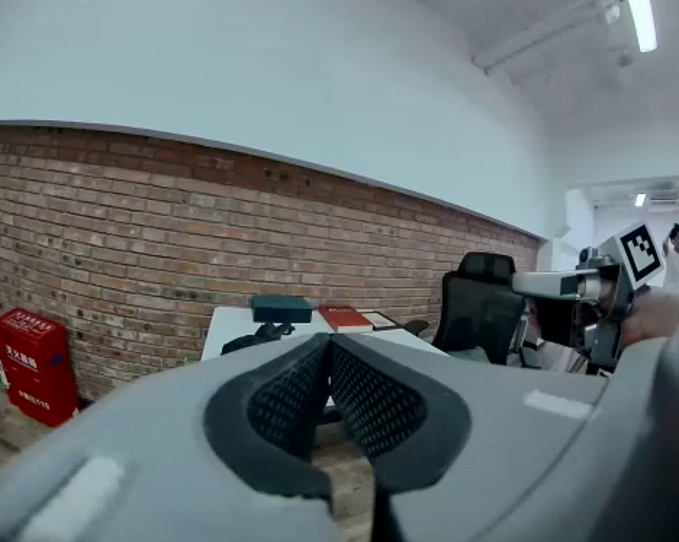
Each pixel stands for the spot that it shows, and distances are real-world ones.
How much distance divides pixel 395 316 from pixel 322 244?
663mm

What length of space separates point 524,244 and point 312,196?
245.4 centimetres

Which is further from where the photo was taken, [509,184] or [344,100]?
[509,184]

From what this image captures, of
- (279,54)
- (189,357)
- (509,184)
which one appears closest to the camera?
(279,54)

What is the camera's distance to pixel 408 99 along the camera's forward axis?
3.179 feet

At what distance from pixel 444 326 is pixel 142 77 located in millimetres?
1993

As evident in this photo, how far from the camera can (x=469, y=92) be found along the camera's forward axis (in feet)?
3.83

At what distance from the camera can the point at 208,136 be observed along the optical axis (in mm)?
633

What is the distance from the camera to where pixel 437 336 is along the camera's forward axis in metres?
1.35

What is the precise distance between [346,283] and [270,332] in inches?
22.31

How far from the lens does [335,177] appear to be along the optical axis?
103.0 cm

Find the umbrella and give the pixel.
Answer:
(258, 338)

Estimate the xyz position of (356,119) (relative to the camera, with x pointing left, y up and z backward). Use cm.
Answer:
(-9.0, 70.3, -86.9)

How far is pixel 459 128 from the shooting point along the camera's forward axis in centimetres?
116.6

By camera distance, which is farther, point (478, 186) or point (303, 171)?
point (478, 186)

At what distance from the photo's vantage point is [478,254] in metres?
1.26

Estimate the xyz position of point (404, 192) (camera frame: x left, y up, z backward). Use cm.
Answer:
(-35.2, 41.4, -109.9)

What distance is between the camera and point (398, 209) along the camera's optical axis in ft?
4.02
